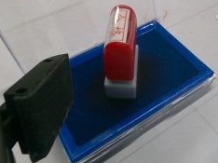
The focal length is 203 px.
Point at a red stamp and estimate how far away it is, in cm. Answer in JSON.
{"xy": [120, 50], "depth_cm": 12.7}
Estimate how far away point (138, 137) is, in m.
0.159
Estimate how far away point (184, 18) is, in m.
0.238
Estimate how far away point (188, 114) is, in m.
0.170
